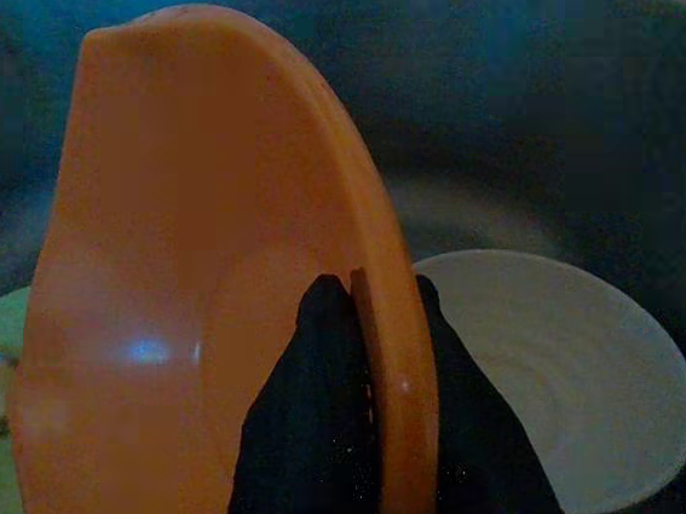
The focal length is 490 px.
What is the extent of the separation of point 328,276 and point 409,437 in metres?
0.033

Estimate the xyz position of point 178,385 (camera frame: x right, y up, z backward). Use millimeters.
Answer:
(-63, -49, -182)

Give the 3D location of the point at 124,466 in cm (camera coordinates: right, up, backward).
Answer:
(-8.1, -7.7, -17.5)

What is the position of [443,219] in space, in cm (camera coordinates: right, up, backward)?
(7.1, 2.6, -34.7)

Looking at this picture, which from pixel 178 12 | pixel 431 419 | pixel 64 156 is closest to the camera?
pixel 431 419

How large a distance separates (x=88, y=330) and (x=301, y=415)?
6.48 inches

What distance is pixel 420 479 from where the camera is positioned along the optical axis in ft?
0.197

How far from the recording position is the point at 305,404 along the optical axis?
0.062 m

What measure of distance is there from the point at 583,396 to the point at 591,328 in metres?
0.039

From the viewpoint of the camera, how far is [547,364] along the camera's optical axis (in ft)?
0.810

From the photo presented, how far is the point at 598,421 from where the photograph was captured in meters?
0.223

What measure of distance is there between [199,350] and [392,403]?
0.438ft

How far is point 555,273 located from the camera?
275 mm

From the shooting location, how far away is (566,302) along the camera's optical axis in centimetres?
26.5

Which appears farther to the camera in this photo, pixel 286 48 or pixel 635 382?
pixel 635 382

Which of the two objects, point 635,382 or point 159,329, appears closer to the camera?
point 159,329

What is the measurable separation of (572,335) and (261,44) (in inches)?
8.82

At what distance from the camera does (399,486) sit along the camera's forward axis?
0.197 feet

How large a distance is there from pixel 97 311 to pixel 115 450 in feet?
0.179

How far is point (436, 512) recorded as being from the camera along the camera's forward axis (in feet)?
0.197

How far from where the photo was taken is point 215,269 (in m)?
0.168

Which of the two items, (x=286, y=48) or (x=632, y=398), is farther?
(x=632, y=398)

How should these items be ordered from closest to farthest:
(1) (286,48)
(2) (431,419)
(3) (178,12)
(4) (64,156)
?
(2) (431,419)
(1) (286,48)
(3) (178,12)
(4) (64,156)
